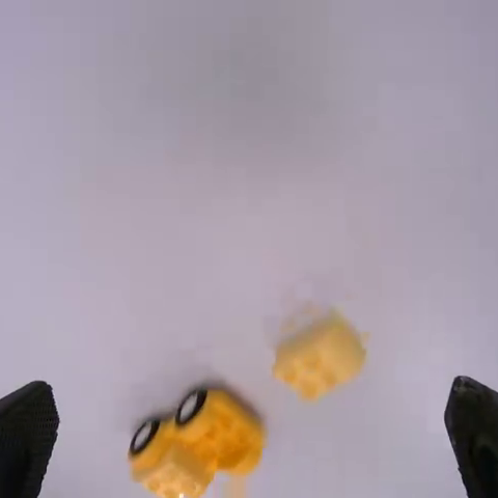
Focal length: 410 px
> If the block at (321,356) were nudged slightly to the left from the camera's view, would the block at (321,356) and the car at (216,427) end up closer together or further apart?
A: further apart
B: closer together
B
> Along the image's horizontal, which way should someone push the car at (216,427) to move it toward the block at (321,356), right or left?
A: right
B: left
A
